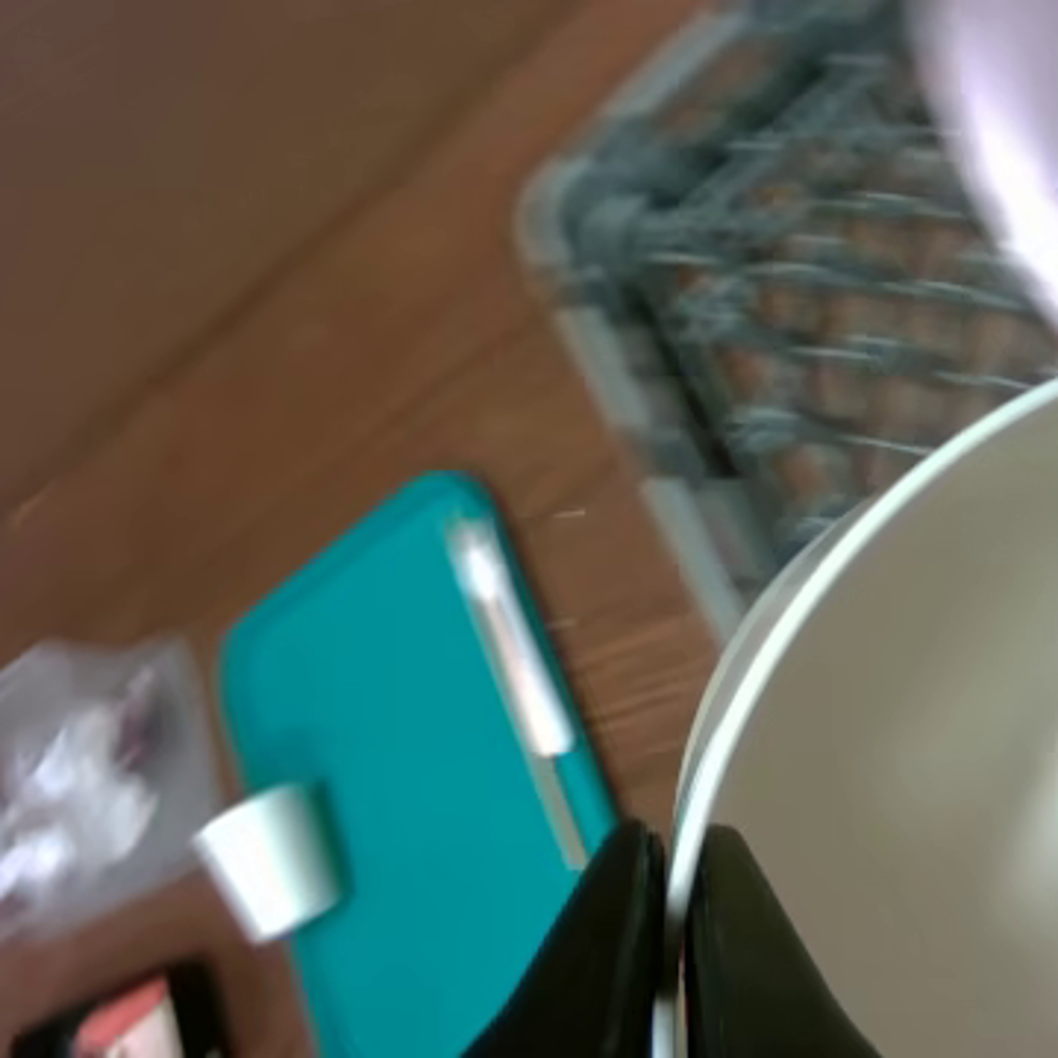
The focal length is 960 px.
estimated 3D distance, the grey dish rack seen at (800, 321) to the small white cup seen at (263, 850) ... 49.5 centimeters.
width of the small white cup ... 7.7 centimeters.
the grey dish rack camera range ... 50.0 centimeters.
